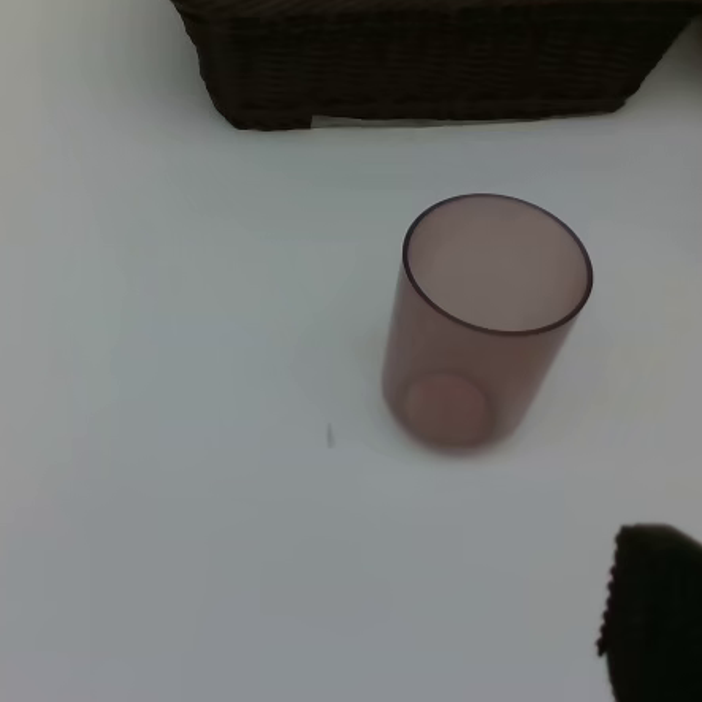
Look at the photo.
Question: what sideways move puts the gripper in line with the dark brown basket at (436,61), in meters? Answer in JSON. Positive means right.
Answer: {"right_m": 0.086}

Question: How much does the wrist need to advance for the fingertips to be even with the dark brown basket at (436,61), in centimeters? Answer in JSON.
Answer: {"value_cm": 40.6}

